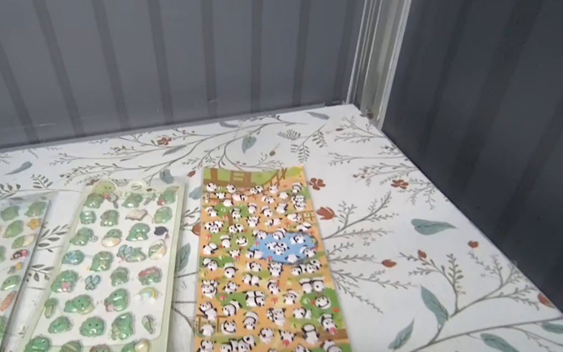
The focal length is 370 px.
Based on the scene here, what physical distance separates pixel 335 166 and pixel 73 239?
25.1 centimetres

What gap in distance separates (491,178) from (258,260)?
0.23 metres

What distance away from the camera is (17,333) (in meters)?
0.21

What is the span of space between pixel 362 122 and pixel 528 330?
26.4cm

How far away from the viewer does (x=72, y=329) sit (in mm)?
213

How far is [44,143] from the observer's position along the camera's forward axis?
1.373ft

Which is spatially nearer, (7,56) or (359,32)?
(7,56)

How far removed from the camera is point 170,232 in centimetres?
28.9

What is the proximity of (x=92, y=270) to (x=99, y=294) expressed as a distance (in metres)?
0.02

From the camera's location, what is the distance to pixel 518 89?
1.108ft

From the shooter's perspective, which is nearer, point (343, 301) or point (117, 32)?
point (343, 301)

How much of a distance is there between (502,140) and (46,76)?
0.45 m

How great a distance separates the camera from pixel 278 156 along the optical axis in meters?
0.39

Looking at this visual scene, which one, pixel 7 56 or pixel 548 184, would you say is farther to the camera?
pixel 7 56

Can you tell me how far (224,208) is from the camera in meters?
0.32

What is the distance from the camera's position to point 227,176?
0.35 metres

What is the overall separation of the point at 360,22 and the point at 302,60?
7.6 centimetres

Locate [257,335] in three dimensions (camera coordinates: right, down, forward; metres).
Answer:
(-0.017, 0.095, 0.226)

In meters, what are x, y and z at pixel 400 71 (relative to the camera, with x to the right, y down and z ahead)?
(0.131, -0.108, 0.474)

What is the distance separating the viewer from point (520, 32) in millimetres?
336

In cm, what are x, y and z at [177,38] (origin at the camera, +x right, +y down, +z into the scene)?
(-11.8, -14.0, 41.6)

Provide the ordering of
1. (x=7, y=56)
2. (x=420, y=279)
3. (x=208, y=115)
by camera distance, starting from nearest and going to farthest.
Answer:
(x=420, y=279) → (x=7, y=56) → (x=208, y=115)

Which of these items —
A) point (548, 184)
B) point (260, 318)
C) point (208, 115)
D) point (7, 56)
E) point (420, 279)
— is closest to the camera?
point (260, 318)
